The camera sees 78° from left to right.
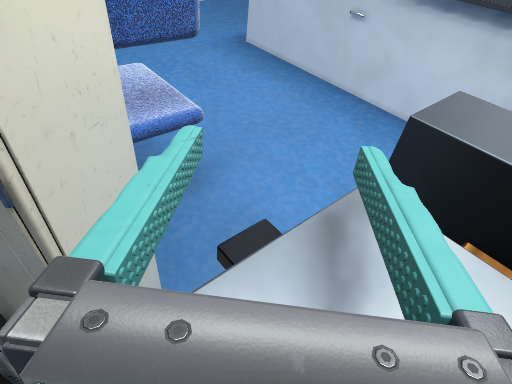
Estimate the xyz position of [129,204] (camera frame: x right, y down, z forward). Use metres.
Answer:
(-0.041, 0.004, 0.102)

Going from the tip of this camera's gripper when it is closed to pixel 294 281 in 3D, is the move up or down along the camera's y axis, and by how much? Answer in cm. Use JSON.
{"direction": "down", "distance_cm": 6.0}

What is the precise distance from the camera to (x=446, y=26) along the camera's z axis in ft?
6.535

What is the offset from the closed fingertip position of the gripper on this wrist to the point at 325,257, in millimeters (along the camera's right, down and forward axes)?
(20, 52, -20)

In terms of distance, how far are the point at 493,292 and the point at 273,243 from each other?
0.329 ft

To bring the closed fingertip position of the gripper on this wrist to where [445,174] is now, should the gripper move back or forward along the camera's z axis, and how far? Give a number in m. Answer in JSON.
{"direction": "forward", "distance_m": 0.094}

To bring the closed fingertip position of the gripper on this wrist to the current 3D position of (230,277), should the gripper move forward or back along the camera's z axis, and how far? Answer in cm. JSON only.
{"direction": "back", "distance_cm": 3.3}

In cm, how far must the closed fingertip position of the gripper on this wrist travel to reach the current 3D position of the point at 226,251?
6.7

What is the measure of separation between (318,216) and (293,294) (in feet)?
0.160

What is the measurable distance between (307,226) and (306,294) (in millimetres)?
38

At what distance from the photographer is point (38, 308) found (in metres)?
0.067

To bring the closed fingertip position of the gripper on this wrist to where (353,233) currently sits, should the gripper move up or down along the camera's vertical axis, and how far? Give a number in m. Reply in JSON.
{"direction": "down", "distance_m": 0.043}

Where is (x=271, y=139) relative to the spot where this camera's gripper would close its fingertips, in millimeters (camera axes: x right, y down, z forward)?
(89, -320, 1886)

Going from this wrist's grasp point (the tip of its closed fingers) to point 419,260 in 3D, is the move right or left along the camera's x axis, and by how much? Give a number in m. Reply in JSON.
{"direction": "right", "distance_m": 0.036}

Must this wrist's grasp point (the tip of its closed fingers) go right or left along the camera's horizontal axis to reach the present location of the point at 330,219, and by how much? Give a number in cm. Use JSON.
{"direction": "right", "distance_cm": 2.7}

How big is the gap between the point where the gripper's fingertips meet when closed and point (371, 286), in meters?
0.079

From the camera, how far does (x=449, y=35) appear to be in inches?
78.67

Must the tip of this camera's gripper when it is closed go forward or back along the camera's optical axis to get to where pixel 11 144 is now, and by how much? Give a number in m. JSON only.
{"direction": "forward", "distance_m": 0.116}

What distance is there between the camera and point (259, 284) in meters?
0.133

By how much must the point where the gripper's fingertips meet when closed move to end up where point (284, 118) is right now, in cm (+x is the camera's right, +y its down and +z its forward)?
(19.3, -50.8, 210.7)
